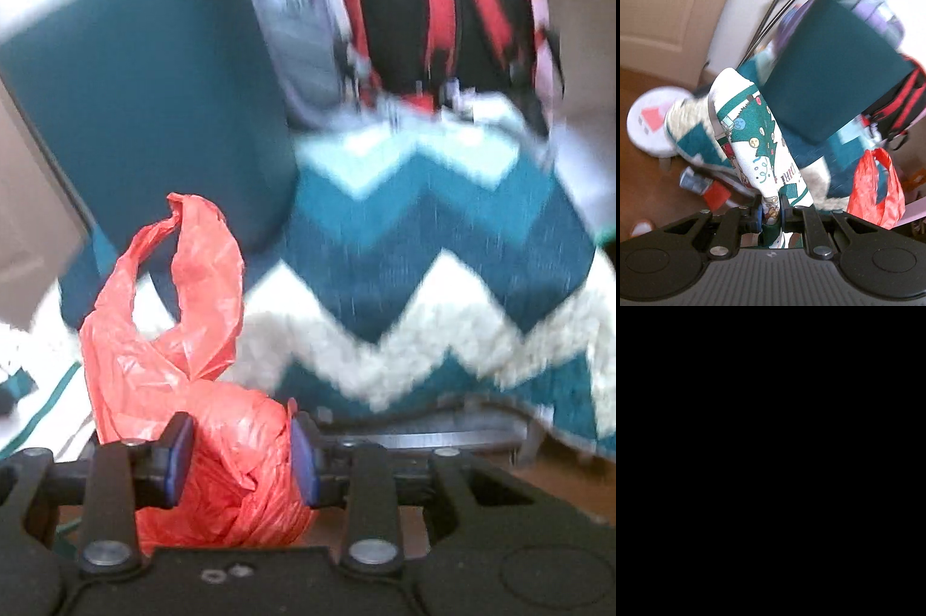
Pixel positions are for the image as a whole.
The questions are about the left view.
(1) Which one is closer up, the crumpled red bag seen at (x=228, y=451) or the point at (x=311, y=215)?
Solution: the crumpled red bag seen at (x=228, y=451)
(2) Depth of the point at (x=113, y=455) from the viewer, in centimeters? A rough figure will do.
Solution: around 8 cm
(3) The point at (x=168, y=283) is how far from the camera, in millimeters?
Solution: around 447 mm
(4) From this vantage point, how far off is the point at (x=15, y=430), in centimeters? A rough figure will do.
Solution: around 21 cm
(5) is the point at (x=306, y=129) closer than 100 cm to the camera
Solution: yes
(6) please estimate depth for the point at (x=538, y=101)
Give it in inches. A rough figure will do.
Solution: around 21 in
